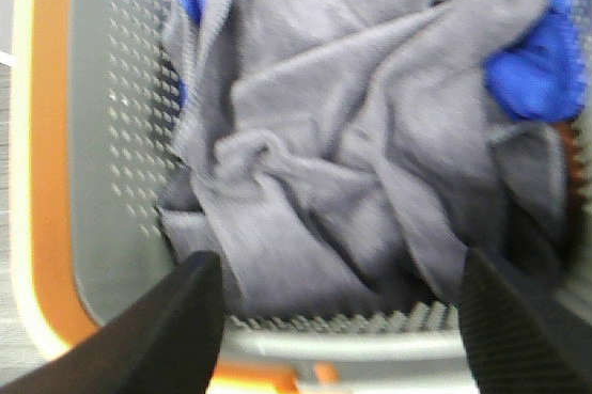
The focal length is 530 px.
If a hook dragged the bright blue cloth at 541,77 horizontally until it reached the nearer side edge of the picture, would it move right or left? Answer: right
Suppose the photo fades out column by column, beginning on the left. Is the bright blue cloth at 541,77 gone before the middle of the picture? Answer: no
